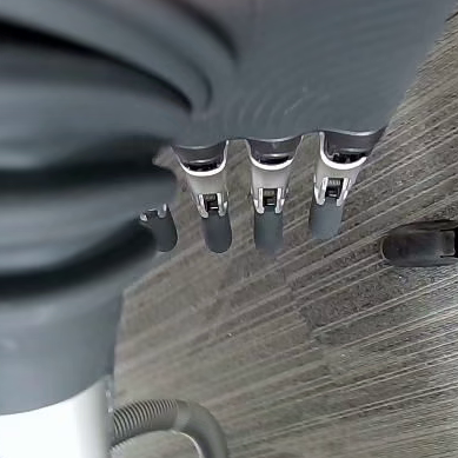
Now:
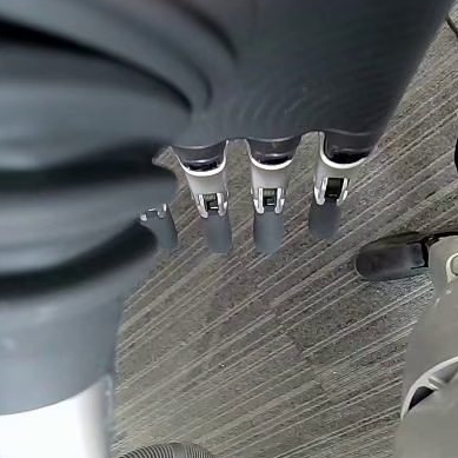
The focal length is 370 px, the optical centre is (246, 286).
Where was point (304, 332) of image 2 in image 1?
[317, 311]
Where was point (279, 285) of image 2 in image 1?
[299, 260]
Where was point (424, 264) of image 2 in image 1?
[455, 253]
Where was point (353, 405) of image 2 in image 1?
[357, 390]
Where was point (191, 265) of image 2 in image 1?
hidden
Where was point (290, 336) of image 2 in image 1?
[302, 313]
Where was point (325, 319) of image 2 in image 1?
[341, 300]
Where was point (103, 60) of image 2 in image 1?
on the gripper
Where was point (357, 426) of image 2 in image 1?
[358, 411]
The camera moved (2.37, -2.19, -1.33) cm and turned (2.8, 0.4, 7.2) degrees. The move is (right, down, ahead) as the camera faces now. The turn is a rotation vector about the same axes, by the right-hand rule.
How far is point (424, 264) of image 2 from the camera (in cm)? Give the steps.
In image 1: (455, 253)
Lens distortion: small
Without the rotation = (455, 253) rotated by (-2.8, -0.4, -7.2) degrees = (446, 246)
Shift in x = 446 - 424 = 22 px
Pixels from centre = 446 - 246 = 200 px
Depth = (focal length * move right - pixels from centre * move ahead) / shift = (370 * 2.37 - 200 * (-1.33)) / 22 = (876.9 - (-266)) / 22 = 1142.9 / 22 = 52.0 cm
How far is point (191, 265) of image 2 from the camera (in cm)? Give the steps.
In image 1: hidden, so can't triangulate
Depth ≈ 69.0 cm
